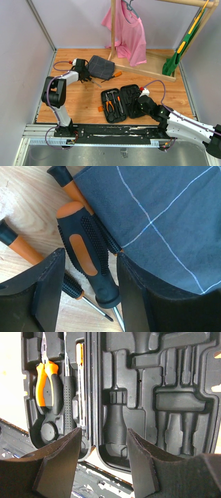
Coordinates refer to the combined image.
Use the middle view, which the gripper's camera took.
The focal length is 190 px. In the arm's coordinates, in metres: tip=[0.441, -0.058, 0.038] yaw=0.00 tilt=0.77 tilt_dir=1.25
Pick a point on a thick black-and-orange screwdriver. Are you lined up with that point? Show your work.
Thick black-and-orange screwdriver: at (85, 248)
Going straight down, the gripper lands at: (90, 254)
Offset right in the picture: about -0.005 m
Offset up in the picture: about 0.007 m
Picture right, in the arm's axes = (cos(yaw), sin(yaw)) = (cos(0.00), sin(0.00)) = (1.000, 0.000)
Picture up, in the arm's axes = (-sin(yaw), cos(yaw)) = (0.000, 1.000)
Move = offset right * picture right + offset up * picture up = -0.005 * (1.000, 0.000) + 0.007 * (0.000, 1.000) = (-0.005, 0.007) m
New position = tip + move = (0.441, -0.058) + (-0.005, 0.007) = (0.436, -0.051) m
Distance to move = sqrt((-0.005)^2 + 0.007^2) = 0.009 m
Lined up (within 0.02 m)? 0.009 < 0.02, so yes
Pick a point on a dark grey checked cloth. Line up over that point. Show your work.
Dark grey checked cloth: at (174, 186)
Going straight down, the gripper lands at: (90, 254)
Offset right in the picture: about 0.076 m
Offset up in the picture: about 0.056 m
Picture right, in the arm's axes = (cos(yaw), sin(yaw)) = (cos(0.00), sin(0.00)) = (1.000, 0.000)
Picture up, in the arm's axes = (-sin(yaw), cos(yaw)) = (0.000, 1.000)
Move = offset right * picture right + offset up * picture up = 0.076 * (1.000, 0.000) + 0.056 * (0.000, 1.000) = (0.076, 0.056) m
New position = tip + move = (0.441, -0.058) + (0.076, 0.056) = (0.517, -0.002) m
Distance to move = sqrt(0.076^2 + 0.056^2) = 0.094 m
Lined up before moving (within 0.02 m)? 0.094 >= 0.02, so no
